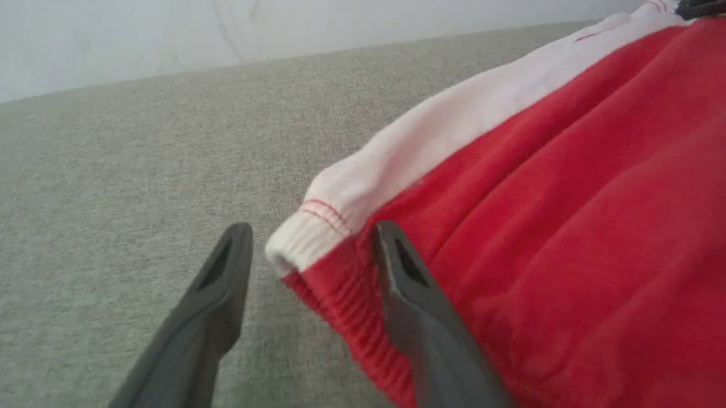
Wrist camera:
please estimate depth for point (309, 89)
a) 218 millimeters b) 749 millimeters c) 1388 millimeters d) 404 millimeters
a) 218 millimeters

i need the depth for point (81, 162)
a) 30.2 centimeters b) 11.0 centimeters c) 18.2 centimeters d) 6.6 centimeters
c) 18.2 centimeters

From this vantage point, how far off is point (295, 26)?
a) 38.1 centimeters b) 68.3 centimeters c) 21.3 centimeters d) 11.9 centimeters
a) 38.1 centimeters

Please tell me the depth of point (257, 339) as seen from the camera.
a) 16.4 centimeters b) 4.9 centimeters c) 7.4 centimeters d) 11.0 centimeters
d) 11.0 centimeters

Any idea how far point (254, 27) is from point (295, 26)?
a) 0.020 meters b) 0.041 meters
b) 0.041 meters

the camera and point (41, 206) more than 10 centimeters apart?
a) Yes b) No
a) Yes

